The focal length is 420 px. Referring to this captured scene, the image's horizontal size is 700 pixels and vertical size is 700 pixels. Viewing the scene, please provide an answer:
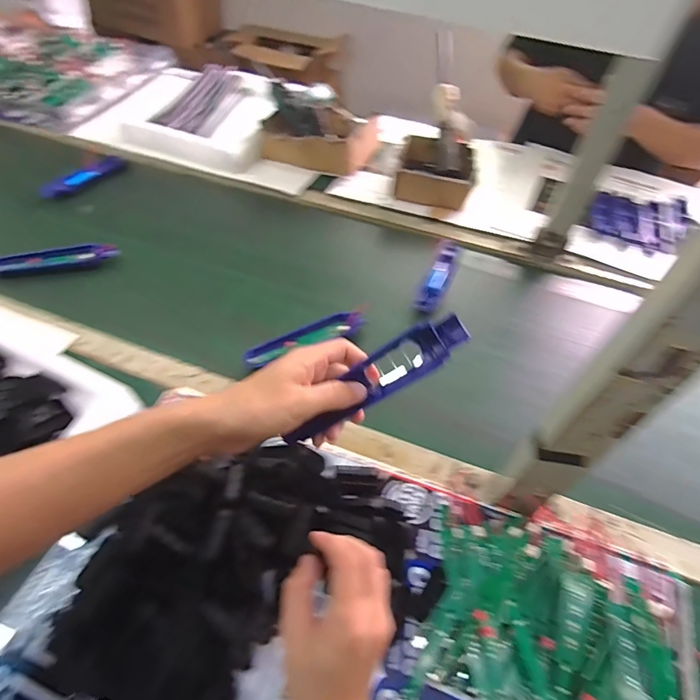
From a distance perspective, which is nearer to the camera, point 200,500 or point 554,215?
point 200,500

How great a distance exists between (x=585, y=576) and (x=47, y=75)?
1.411m

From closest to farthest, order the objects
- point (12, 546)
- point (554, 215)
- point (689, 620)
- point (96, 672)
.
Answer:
point (12, 546) → point (96, 672) → point (689, 620) → point (554, 215)

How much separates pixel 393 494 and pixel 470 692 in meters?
0.167

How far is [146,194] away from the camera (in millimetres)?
791

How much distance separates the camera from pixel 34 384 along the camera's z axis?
0.466 metres

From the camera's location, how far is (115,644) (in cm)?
33.6

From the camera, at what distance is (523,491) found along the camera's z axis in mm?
397

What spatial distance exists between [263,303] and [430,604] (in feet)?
1.555

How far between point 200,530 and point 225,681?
0.114 meters

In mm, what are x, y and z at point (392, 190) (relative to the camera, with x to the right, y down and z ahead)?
(79, -296, 786)

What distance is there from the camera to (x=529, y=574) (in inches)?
15.01

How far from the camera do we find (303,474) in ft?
1.414

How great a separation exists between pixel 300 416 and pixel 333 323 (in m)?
0.281

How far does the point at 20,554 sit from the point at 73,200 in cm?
69.9

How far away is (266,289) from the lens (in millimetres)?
675

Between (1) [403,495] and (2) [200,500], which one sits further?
(1) [403,495]

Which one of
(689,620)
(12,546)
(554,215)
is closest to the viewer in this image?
(12,546)

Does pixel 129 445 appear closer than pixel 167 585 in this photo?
Yes

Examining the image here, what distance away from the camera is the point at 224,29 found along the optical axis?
7.243ft

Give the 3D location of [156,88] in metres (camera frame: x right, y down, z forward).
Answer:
(-0.476, -0.644, 1.042)

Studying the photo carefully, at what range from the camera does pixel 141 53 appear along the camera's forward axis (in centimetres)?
116.7

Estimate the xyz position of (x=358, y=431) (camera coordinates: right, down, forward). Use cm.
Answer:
(1.0, 9.3, 48.3)
